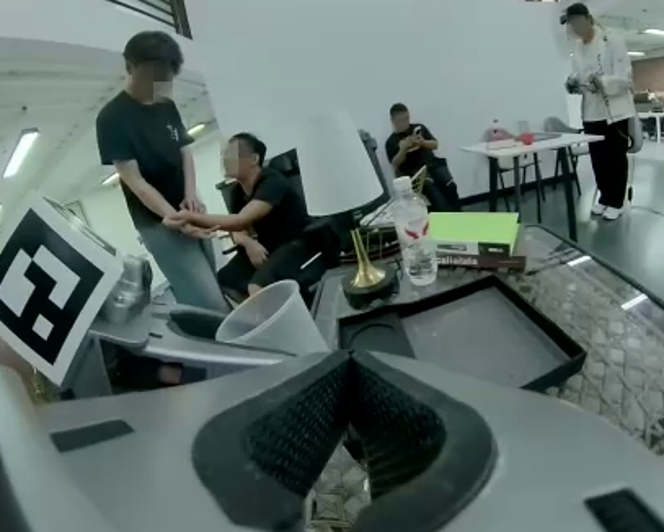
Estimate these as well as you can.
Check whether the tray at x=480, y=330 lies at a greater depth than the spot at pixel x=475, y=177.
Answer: no
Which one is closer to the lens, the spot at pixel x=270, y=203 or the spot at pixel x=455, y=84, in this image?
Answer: spot at pixel x=270, y=203
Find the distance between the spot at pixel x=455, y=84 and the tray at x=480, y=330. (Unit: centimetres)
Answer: 264
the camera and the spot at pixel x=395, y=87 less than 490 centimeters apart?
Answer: yes
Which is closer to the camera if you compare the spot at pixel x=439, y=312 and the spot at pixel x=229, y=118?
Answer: spot at pixel x=439, y=312
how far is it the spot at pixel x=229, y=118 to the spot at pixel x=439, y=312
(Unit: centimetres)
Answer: 289
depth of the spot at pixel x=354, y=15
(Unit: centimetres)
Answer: 171
